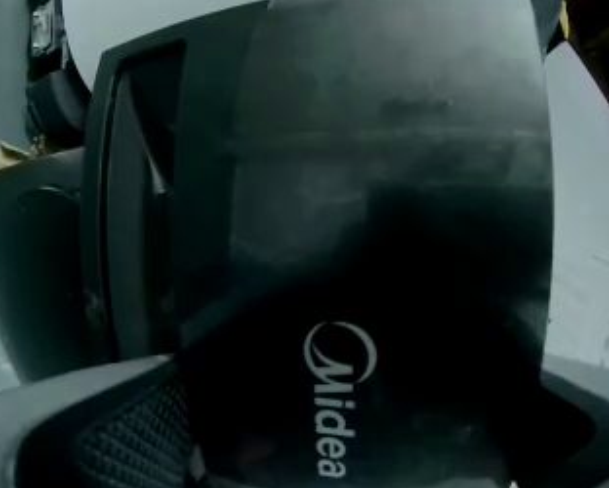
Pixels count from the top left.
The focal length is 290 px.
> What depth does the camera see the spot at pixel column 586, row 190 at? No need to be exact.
117 centimeters
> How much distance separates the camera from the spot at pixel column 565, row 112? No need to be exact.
110 centimeters
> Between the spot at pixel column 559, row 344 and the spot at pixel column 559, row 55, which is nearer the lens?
the spot at pixel column 559, row 55
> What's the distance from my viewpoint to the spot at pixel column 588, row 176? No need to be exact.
114 centimeters
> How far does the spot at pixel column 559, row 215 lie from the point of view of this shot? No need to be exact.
128 centimeters
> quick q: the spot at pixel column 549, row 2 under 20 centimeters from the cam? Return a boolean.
false
